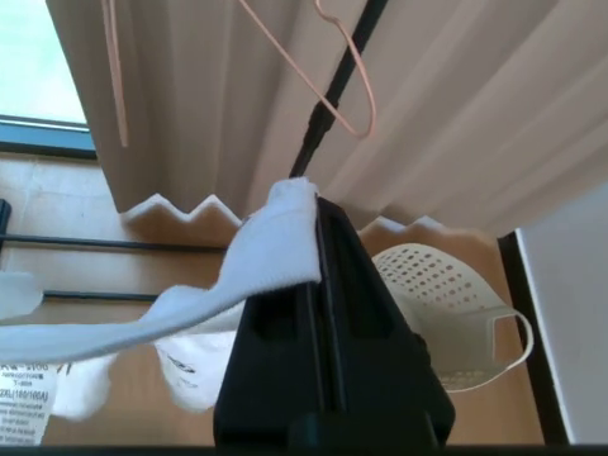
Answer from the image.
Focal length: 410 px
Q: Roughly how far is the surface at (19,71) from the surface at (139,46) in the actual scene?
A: Approximately 577 millimetres.
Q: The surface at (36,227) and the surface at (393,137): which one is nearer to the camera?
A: The surface at (393,137).
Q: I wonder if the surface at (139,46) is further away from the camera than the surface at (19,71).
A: No.
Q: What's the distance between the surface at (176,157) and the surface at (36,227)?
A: Approximately 566 millimetres.
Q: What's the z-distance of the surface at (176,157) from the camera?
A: Approximately 1046 millimetres.
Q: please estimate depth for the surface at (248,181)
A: Approximately 1198 millimetres.
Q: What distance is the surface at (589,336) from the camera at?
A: Approximately 1302 millimetres.
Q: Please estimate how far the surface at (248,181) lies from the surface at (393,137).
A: Approximately 423 millimetres.
